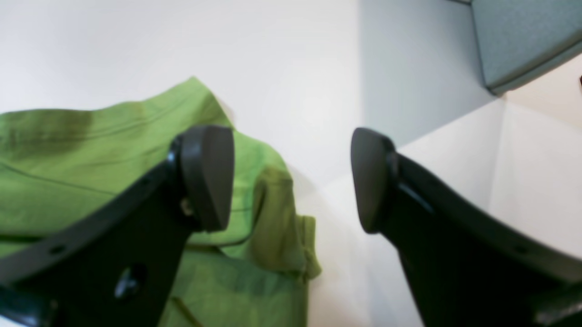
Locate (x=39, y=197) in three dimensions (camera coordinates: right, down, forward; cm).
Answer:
(-14.8, 2.0, 14.3)

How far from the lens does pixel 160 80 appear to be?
17.6 cm

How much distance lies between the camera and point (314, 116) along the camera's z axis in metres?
0.195

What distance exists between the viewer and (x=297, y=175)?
0.180 m

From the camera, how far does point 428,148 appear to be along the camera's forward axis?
210 mm

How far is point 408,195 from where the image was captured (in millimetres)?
73

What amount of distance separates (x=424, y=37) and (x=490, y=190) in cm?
15.6

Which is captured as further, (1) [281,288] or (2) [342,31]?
(2) [342,31]

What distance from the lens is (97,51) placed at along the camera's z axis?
0.172m

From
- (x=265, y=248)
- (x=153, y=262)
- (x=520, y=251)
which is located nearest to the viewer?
(x=520, y=251)

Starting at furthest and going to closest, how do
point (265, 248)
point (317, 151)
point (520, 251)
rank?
point (317, 151)
point (265, 248)
point (520, 251)

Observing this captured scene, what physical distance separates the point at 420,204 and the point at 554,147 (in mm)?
286

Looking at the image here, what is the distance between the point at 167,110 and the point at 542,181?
32.7 centimetres

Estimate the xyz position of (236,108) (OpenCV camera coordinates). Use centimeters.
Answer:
(-4.1, -4.0, 18.3)

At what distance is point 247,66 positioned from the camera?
194 mm

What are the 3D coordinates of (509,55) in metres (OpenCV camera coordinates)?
(0.197, -0.098, 0.222)

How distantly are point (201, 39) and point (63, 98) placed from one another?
0.328 ft

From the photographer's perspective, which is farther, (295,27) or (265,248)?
(295,27)

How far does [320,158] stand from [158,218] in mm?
131

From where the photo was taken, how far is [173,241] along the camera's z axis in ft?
0.261

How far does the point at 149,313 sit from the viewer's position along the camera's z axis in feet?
0.226

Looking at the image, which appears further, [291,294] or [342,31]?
[342,31]

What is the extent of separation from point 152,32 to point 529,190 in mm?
343
